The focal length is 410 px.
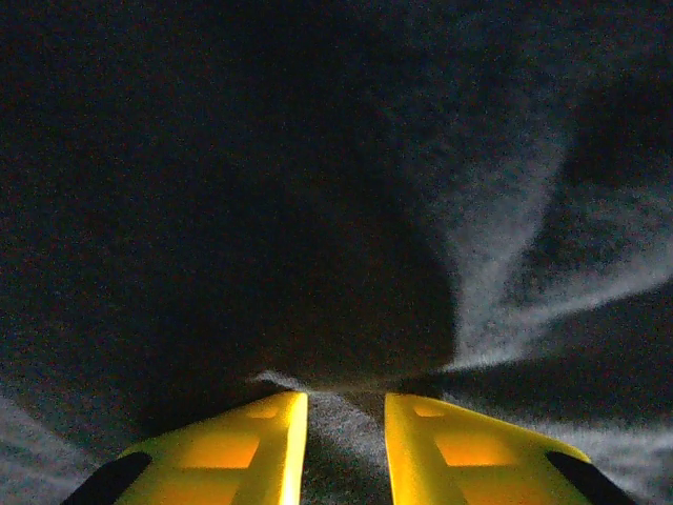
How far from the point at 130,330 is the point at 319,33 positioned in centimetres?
6.8

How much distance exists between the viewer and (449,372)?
8.6 cm

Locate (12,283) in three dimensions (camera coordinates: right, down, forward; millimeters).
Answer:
(-63, 5, 79)

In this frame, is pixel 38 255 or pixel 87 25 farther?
pixel 38 255

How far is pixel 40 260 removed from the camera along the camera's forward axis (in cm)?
7.5

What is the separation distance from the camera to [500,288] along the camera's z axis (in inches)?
2.90

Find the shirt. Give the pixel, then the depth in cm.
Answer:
(347, 305), 7.7 cm

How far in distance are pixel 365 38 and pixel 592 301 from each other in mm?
59

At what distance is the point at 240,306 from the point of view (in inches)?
3.11

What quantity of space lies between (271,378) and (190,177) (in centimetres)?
4.8

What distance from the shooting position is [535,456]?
0.201 ft

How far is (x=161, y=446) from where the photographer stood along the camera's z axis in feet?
0.21

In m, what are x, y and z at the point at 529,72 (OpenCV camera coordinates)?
(0.026, -0.025, 0.055)

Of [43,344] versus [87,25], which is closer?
[87,25]

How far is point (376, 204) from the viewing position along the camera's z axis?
66 mm

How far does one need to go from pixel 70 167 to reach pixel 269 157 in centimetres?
3.2

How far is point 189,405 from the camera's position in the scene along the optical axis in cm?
9.8
